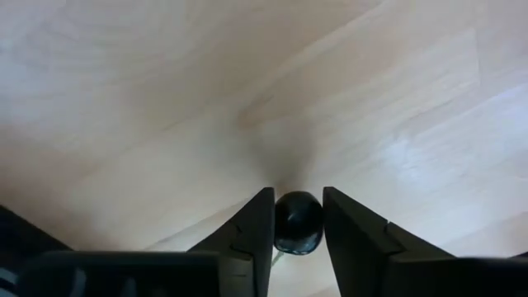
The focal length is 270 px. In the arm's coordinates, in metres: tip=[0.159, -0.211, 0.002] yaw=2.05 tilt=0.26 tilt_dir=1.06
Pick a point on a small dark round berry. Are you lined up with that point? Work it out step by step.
Small dark round berry: pixel (298, 223)
Where the gripper would land: (291, 197)
Gap right in the picture ≈ 0.000 m
Gap up in the picture ≈ -0.002 m
Picture right, in the arm's axes = (cos(yaw), sin(yaw)) = (cos(2.05), sin(2.05)) = (-0.461, 0.887)
Picture up, in the arm's axes = (-sin(yaw), cos(yaw)) = (-0.887, -0.461)
Move = gap right × picture right + gap up × picture up = 0.000 × (-0.461, 0.887) + (-0.002) × (-0.887, -0.461) = (0.002, 0.001) m
Goal = tip + move = (0.159, -0.211) + (0.002, 0.001) = (0.161, -0.210) m
Distance to move = √(0.002² + 0.001²) = 0.002 m
Lined up (within 0.02 m)? 0.002 < 0.02, so yes
